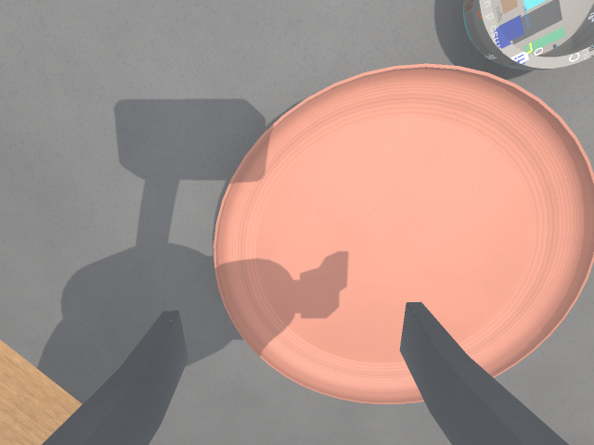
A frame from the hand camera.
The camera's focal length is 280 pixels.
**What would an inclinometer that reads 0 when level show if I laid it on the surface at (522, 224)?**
0°

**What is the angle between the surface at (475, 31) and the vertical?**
10°

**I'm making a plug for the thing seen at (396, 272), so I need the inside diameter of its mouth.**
6.9 inches

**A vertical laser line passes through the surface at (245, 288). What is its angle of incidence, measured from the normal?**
23°

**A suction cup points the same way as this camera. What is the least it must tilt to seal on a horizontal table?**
20°

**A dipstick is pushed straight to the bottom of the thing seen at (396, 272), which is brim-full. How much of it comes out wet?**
0.5 inches

